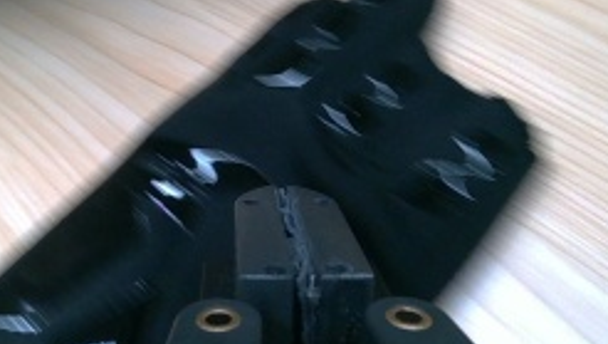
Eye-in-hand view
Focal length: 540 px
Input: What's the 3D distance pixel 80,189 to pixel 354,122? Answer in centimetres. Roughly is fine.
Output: Approx. 8 cm.
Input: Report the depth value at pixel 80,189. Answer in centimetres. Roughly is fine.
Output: Approx. 15 cm.
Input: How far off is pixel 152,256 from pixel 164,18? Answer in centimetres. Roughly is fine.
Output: Approx. 10 cm.
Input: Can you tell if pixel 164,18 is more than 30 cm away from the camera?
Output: No.
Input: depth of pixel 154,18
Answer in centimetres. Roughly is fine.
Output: Approx. 19 cm.
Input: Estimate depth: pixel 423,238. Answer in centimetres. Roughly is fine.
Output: Approx. 13 cm.
